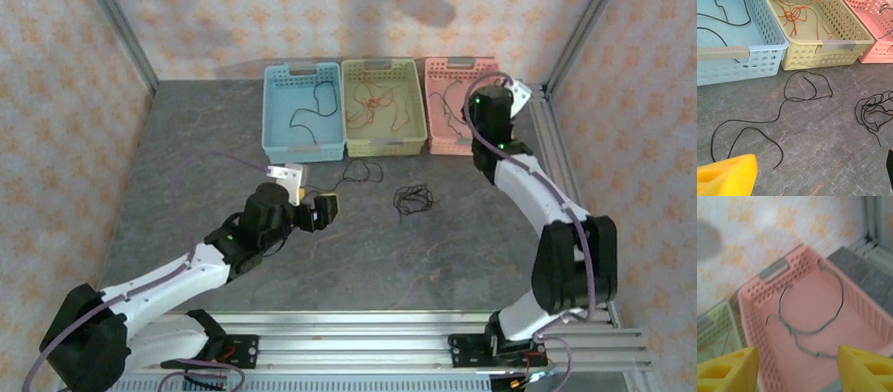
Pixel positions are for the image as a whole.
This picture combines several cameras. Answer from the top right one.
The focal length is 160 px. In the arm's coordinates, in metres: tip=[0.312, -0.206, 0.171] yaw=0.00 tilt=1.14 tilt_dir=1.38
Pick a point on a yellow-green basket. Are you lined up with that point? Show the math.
Yellow-green basket: pixel (833, 43)
Where the gripper would land if lowered straight down: (779, 192)
Offset right in the picture ≈ 0.051 m
Offset up in the picture ≈ 0.231 m
Picture right, in the arm's axes = (cos(yaw), sin(yaw)) = (cos(0.00), sin(0.00)) = (1.000, 0.000)
Picture up, in the arm's axes = (-sin(yaw), cos(yaw)) = (0.000, 1.000)
Move = offset right × picture right + offset up × picture up = 0.051 × (1.000, 0.000) + 0.231 × (0.000, 1.000) = (0.051, 0.231) m
New position = tip + move = (0.312, -0.206) + (0.051, 0.231) = (0.363, 0.025) m
Distance to move = √(0.051² + 0.231²) = 0.237 m
Lined up (within 0.02 m)? 0.237 ≥ 0.02, so no
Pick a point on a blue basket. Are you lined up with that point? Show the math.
Blue basket: pixel (719, 53)
Where the gripper would land if lowered straight down: (779, 192)
Offset right in the picture ≈ -0.109 m
Offset up in the picture ≈ 0.139 m
Picture right, in the arm's axes = (cos(yaw), sin(yaw)) = (cos(0.00), sin(0.00)) = (1.000, 0.000)
Picture up, in the arm's axes = (-sin(yaw), cos(yaw)) = (0.000, 1.000)
Move = offset right × picture right + offset up × picture up = -0.109 × (1.000, 0.000) + 0.139 × (0.000, 1.000) = (-0.109, 0.139) m
New position = tip + move = (0.312, -0.206) + (-0.109, 0.139) = (0.203, -0.067) m
Distance to move = √((-0.109)² + 0.139²) = 0.177 m
Lined up (within 0.02 m)? 0.177 ≥ 0.02, so no
